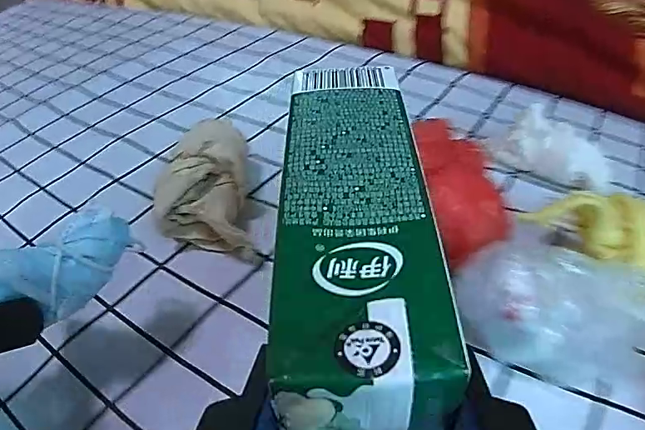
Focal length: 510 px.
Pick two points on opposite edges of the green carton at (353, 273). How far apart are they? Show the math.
Actual span ≈ 3.6 cm
Opposite edges: (273, 278), (447, 269)
Apparent span = √((447 - 273)² + (278 - 269)²) = 174 px
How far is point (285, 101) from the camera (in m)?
0.420
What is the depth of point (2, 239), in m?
0.271
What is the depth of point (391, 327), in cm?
9.5
